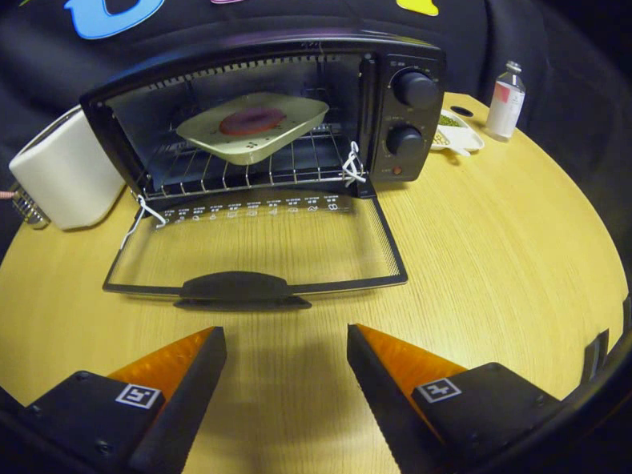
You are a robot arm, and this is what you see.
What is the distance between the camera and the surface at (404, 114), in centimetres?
About 20.6cm

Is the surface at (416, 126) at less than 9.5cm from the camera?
No

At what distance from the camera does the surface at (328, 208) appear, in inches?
About 11.4in

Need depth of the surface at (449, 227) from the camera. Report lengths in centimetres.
About 26.7cm

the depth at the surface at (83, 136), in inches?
About 8.2in

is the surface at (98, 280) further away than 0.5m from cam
No

